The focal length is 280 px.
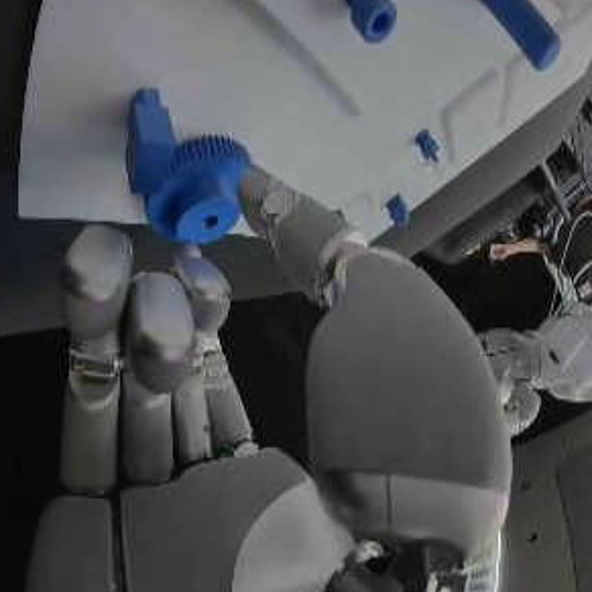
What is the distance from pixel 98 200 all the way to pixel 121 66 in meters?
0.06

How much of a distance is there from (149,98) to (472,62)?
0.603 feet

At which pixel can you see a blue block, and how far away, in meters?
[147,139], 0.069 meters

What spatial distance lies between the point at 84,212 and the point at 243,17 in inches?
4.10

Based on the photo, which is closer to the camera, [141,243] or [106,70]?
[106,70]

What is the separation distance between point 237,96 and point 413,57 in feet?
0.29

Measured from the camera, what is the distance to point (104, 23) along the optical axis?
0.164ft

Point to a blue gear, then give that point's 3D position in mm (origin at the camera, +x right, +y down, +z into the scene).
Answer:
[200, 186], at (-43, -40, 115)

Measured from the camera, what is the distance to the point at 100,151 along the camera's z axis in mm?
87

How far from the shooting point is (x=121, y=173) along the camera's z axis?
102mm

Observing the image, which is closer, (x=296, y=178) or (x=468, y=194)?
(x=296, y=178)

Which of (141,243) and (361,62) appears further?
(141,243)

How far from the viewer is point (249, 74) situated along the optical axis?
0.306 feet

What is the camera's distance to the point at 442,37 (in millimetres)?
103

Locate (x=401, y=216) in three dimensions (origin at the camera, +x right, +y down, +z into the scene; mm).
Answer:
(112, -66, 275)

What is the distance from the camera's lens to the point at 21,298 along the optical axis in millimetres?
132

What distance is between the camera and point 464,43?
0.11 metres

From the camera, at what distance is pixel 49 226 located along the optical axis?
10.6 cm

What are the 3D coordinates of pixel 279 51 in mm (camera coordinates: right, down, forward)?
(-4, -75, 90)
